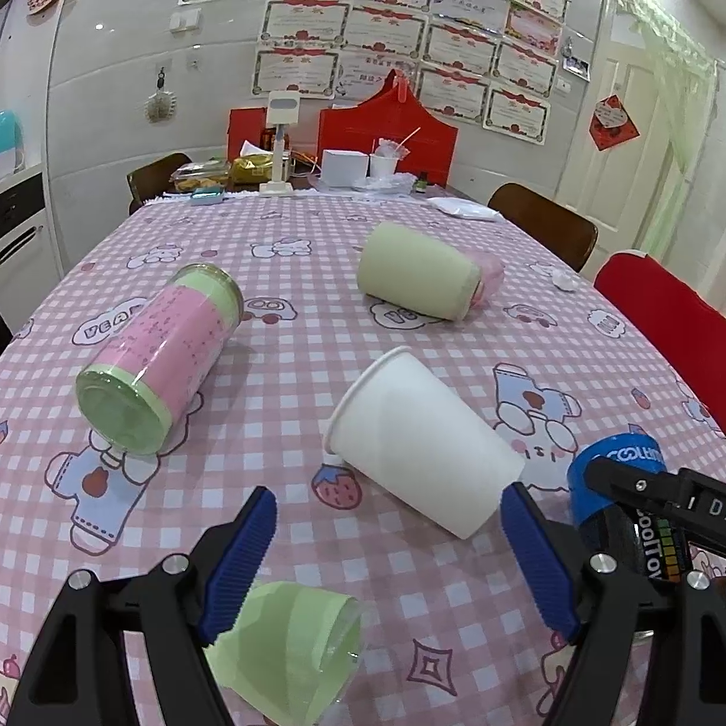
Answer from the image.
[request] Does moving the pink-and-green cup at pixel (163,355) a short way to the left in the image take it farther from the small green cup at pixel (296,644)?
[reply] yes
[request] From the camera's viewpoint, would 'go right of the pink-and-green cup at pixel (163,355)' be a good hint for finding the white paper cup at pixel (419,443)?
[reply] yes
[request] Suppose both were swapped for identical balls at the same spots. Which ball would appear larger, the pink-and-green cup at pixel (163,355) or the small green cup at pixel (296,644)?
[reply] the small green cup
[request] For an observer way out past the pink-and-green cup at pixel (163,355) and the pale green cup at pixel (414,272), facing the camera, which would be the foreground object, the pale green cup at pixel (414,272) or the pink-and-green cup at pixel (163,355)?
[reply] the pale green cup
